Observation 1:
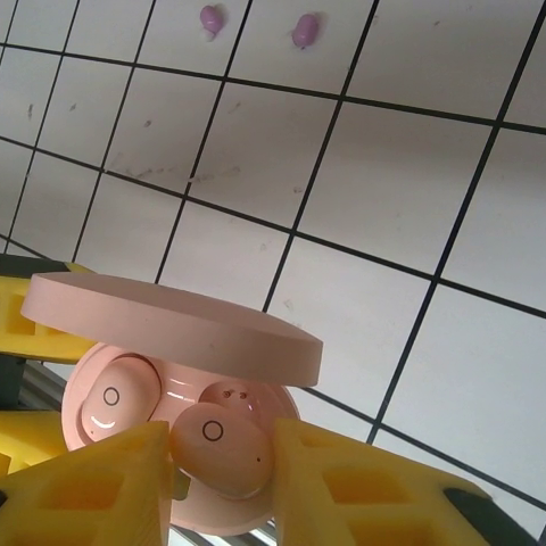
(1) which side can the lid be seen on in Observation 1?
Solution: Left
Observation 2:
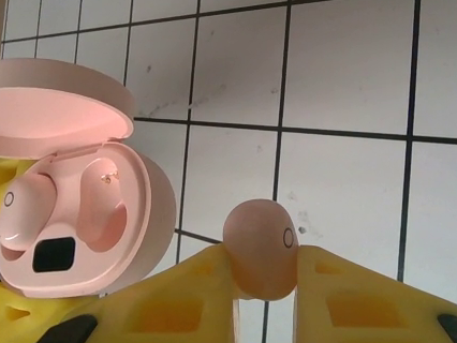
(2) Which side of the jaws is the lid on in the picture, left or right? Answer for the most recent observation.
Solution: Left
